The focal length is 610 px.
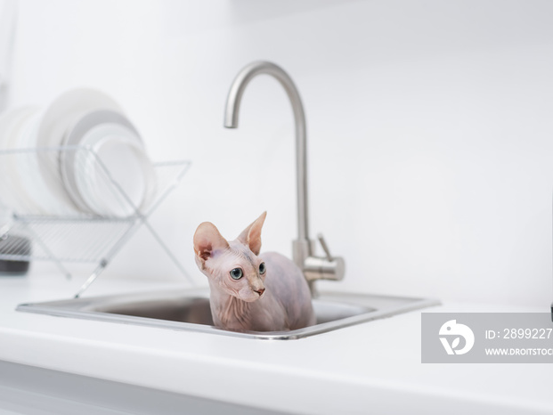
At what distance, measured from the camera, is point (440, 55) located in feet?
3.92

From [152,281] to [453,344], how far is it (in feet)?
3.42

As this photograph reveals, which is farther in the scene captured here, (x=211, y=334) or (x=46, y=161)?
(x=46, y=161)

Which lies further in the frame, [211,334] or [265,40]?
[265,40]

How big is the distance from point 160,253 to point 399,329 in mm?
909

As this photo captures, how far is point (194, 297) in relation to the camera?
1279 millimetres

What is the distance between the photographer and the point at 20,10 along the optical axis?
2.00m

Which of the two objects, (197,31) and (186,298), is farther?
(197,31)

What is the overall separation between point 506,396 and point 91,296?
0.97 metres

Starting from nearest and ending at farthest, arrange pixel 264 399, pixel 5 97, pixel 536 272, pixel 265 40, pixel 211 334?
pixel 264 399
pixel 211 334
pixel 536 272
pixel 265 40
pixel 5 97

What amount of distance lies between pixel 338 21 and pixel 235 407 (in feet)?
3.03

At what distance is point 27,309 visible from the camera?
1.03m

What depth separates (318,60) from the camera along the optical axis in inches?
53.2

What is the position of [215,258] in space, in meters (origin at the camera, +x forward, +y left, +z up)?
(0.83, 0.08, -0.07)

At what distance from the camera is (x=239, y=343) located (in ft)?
2.45

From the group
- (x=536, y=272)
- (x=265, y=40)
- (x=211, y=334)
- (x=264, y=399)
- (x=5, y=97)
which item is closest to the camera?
(x=264, y=399)

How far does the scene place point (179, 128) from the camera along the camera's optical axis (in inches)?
62.9

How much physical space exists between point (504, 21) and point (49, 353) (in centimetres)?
96

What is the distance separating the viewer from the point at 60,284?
156 centimetres

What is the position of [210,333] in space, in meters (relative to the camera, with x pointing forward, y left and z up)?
(0.81, 0.09, -0.17)

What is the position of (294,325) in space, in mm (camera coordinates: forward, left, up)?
(939, -28, -183)

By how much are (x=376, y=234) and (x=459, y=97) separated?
12.7 inches

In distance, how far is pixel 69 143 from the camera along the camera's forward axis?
146 cm
